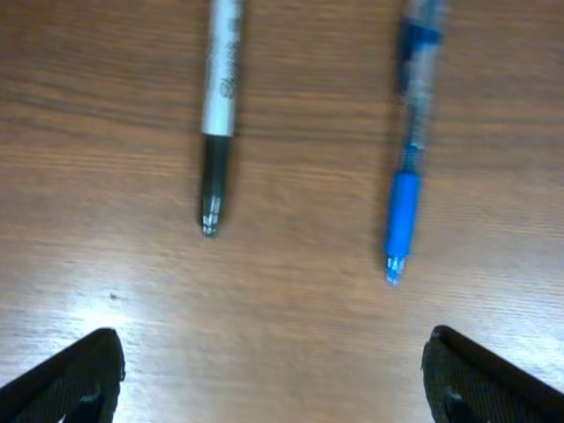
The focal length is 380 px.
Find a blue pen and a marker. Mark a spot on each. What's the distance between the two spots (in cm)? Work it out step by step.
Blue pen: at (422, 24), depth ≈ 16.4 cm
Marker: at (221, 82), depth ≈ 17.2 cm
Gap in the image plane ≈ 9.1 cm
Depth gap = 17.2 - 16.4 = 0.8 cm
Distance = √(gap in the image plane² + depth gap²) = √(9.1² + 0.8²) = 9.1 cm
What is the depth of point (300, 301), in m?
0.205
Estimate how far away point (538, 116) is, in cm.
17.5
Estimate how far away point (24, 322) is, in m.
0.221
